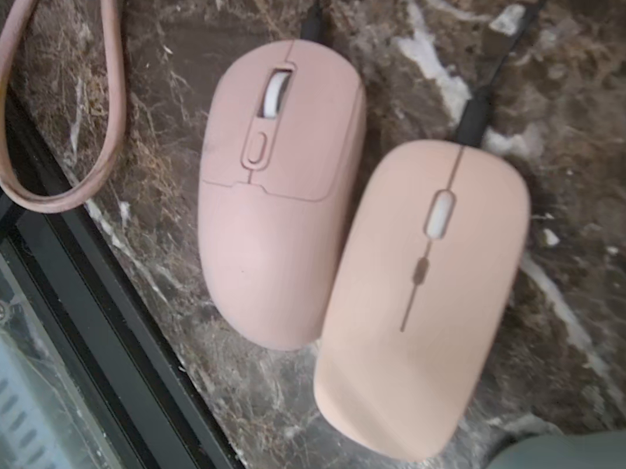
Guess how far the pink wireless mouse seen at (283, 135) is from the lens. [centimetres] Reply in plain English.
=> Seen from the camera, the pink wireless mouse seen at (283, 135) lies at a depth of 13.1 cm.
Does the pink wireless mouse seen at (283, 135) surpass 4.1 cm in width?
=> Yes.
